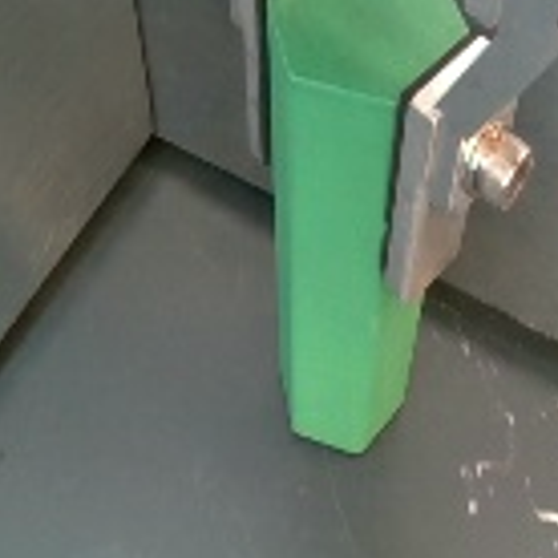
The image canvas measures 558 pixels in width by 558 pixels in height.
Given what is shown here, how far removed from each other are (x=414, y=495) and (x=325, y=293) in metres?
0.060

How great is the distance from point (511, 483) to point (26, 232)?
17.0 cm

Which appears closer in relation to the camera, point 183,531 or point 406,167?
point 406,167

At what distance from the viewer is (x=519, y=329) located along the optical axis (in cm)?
21.0

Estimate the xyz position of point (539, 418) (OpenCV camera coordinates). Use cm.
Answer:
(8.2, 3.3, 19.4)

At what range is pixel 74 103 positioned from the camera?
0.236 m

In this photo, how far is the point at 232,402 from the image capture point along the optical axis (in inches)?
8.05

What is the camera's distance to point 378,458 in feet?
0.628

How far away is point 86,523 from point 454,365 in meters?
0.121

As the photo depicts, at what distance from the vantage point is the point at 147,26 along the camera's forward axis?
0.839 ft

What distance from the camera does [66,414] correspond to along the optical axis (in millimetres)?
206

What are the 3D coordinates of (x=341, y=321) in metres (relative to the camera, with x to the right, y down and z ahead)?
(0.016, 0.008, 0.163)

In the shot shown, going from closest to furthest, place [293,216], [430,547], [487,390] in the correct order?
[293,216], [430,547], [487,390]

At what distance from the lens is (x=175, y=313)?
8.79 inches

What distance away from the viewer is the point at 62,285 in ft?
0.763

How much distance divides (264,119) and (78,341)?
0.103 m

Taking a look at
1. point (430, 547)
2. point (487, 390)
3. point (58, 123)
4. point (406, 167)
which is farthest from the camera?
point (58, 123)

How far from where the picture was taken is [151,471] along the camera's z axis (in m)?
0.195

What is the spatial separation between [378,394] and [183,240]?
0.305ft

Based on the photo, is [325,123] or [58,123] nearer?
[325,123]

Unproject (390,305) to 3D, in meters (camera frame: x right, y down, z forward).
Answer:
(0.028, 0.005, 0.161)

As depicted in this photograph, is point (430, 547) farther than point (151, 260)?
No

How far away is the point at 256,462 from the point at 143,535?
3.7 centimetres
